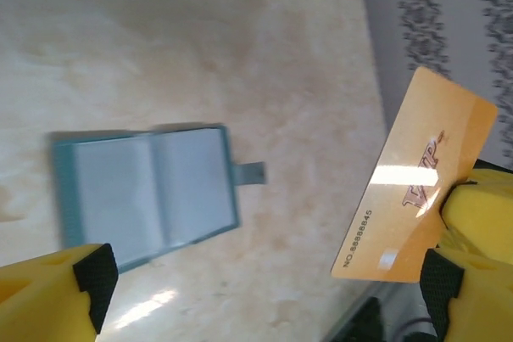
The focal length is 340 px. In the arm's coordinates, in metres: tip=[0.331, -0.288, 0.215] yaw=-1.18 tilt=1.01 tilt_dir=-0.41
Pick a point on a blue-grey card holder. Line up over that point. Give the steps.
Blue-grey card holder: at (151, 193)
Where the gripper would land: (48, 225)
Error right in the picture ≈ 0.069 m
Error up in the picture ≈ 0.023 m
Picture right, in the arm's axes = (cos(yaw), sin(yaw)) = (cos(-1.18), sin(-1.18)) = (0.381, -0.925)
Picture up, in the arm's axes = (-sin(yaw), cos(yaw)) = (0.925, 0.381)
Move = error right × picture right + error up × picture up = 0.069 × (0.381, -0.925) + 0.023 × (0.925, 0.381) = (0.048, -0.055) m
Goal = tip + move = (0.331, -0.288) + (0.048, -0.055) = (0.379, -0.343) m
Distance to move = √(0.048² + (-0.055)²) = 0.073 m
Lined up already (within 0.02 m)? 0.073 ≥ 0.02, so no
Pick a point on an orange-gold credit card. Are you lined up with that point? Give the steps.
Orange-gold credit card: at (443, 123)
Where the gripper would land: (48, 225)
Error right in the picture ≈ 0.065 m
Error up in the picture ≈ 0.047 m
Picture right, in the arm's axes = (cos(yaw), sin(yaw)) = (cos(-1.18), sin(-1.18)) = (0.381, -0.925)
Picture up, in the arm's axes = (-sin(yaw), cos(yaw)) = (0.925, 0.381)
Move = error right × picture right + error up × picture up = 0.065 × (0.381, -0.925) + 0.047 × (0.925, 0.381) = (0.068, -0.042) m
Goal = tip + move = (0.331, -0.288) + (0.068, -0.042) = (0.399, -0.330) m
Distance to move = √(0.068² + (-0.042)²) = 0.080 m
Lined up (within 0.02 m)? 0.080 ≥ 0.02, so no
